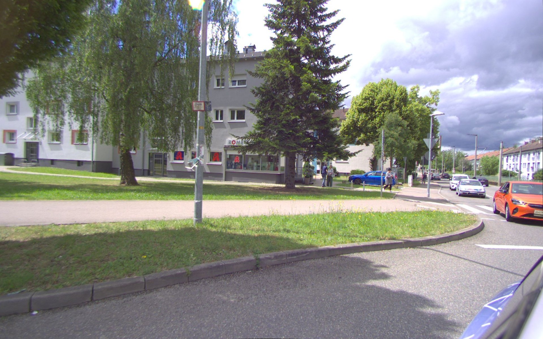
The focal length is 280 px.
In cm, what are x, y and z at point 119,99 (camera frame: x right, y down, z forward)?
(-703, -306, 1328)

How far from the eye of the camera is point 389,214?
27.7 ft

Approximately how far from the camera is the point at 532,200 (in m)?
9.29

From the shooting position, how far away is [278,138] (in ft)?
46.8

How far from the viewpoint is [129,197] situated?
362 inches

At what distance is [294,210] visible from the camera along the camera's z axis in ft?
28.5

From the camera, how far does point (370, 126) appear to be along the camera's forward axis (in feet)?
122

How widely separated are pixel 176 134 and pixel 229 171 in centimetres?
590

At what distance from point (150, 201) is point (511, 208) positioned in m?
12.3

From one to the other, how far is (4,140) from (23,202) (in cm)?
3011

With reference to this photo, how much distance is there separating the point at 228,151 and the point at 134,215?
54.8 ft

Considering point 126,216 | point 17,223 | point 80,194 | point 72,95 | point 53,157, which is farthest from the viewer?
point 53,157

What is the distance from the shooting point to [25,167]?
2434cm

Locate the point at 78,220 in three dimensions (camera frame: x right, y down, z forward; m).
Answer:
(-4.09, 1.13, 6.07)

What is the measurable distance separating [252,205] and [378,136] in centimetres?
3209

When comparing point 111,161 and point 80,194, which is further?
point 111,161

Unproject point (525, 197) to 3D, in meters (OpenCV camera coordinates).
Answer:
(8.70, 1.01, 9.48)

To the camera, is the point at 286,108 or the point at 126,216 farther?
the point at 286,108

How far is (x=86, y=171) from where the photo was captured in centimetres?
2435

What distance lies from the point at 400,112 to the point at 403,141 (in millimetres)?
5838

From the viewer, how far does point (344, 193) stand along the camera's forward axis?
1482 cm

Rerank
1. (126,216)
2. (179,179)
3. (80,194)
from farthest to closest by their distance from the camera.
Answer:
(179,179), (80,194), (126,216)

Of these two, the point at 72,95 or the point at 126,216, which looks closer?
the point at 126,216
